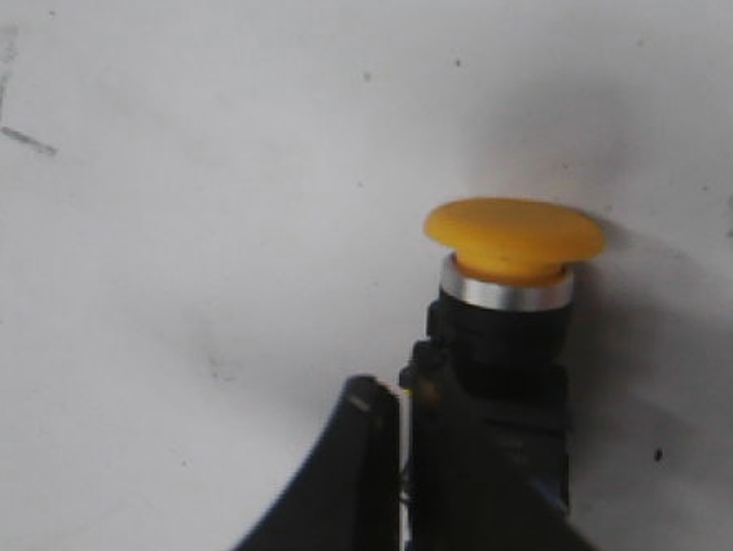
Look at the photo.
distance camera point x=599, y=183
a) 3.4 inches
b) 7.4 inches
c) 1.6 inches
b)
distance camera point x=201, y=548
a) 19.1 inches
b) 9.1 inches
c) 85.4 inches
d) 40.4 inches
b)
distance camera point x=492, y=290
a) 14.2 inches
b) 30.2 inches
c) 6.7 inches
c)
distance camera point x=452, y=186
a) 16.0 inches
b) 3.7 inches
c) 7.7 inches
c)
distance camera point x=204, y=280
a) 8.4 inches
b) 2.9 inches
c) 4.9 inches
a)
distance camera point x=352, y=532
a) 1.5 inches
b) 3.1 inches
b)
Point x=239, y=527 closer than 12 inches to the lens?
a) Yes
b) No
a)
